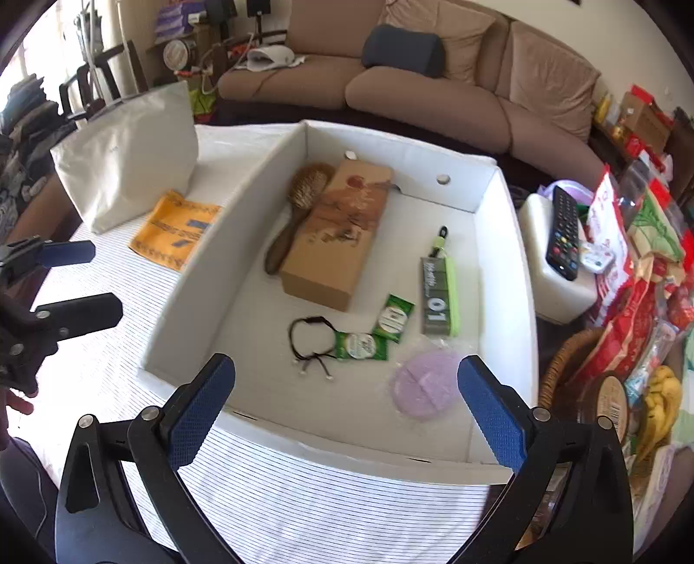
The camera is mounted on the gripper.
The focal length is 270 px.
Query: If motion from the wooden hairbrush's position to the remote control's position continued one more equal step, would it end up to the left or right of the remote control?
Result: right
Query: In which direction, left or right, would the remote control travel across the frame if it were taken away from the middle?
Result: right
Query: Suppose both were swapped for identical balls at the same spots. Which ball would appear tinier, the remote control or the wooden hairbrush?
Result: the wooden hairbrush
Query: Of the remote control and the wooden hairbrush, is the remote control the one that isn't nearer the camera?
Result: no
